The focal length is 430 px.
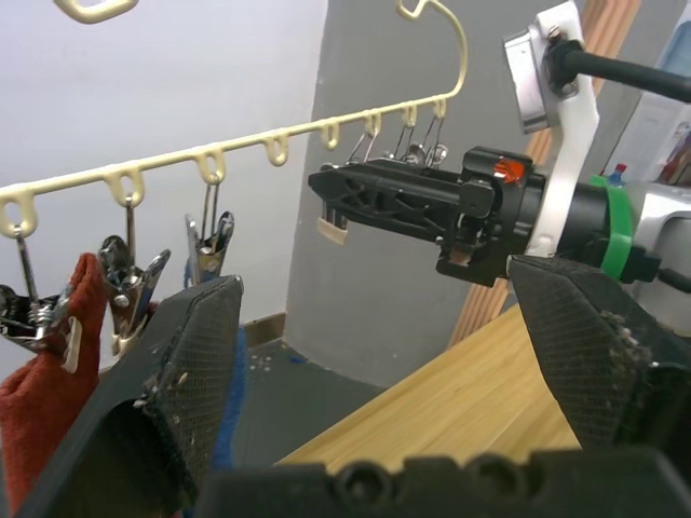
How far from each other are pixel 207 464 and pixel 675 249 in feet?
0.623

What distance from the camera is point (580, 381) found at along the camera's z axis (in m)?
0.076

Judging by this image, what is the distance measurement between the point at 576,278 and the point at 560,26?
11.3 cm

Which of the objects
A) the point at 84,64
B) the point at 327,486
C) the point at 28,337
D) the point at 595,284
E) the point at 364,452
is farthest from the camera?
the point at 84,64

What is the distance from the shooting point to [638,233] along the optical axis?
0.560ft

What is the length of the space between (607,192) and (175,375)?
0.192m

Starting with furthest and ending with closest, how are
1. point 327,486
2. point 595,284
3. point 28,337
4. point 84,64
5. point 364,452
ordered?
point 84,64 → point 364,452 → point 28,337 → point 595,284 → point 327,486

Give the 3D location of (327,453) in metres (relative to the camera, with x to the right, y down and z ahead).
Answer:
(-0.015, 0.165, 0.351)

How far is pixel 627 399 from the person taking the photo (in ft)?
0.209

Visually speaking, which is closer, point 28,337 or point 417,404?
point 28,337

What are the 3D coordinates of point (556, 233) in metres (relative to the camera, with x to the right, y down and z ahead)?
(0.090, -0.009, 0.180)

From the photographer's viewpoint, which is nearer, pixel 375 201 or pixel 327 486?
pixel 327 486

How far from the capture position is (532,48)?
0.155 m

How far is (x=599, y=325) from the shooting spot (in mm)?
69

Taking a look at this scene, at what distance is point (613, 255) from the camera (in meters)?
0.172

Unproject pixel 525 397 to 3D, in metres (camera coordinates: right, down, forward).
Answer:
(0.192, 0.152, 0.449)

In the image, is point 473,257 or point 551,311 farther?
point 473,257

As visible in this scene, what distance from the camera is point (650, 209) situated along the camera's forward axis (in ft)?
0.553

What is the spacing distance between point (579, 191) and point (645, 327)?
13.1 cm

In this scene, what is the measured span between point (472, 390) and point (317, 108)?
0.698 metres

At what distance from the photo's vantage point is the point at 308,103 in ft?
3.222

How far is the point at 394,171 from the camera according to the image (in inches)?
7.43

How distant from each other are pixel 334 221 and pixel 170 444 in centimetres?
14.8
